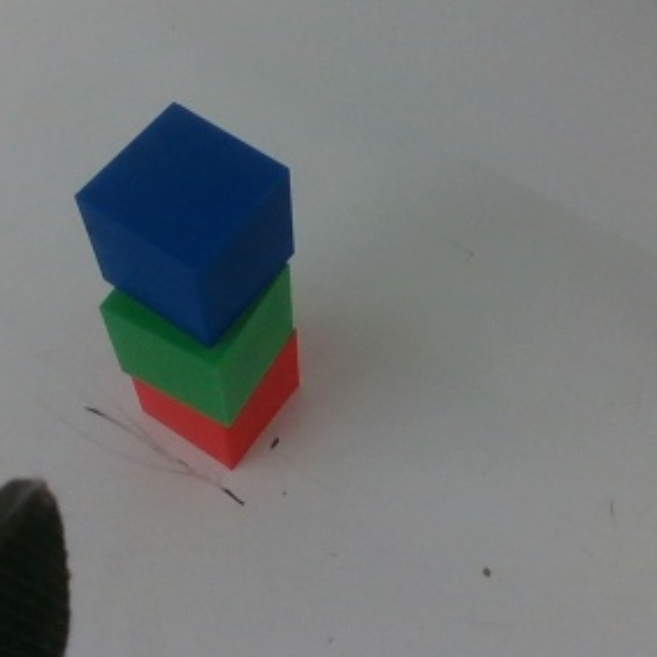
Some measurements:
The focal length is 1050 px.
How far should the jaws open to grab the blue cube at [184, 203]?
0.072 m.
what is distance between the green cube at [210, 377] and the blue cube at [184, 203]
0.072 m.
What depth would a depth sensor at the camera report for the green cube at [210, 377]?
0.382 m.
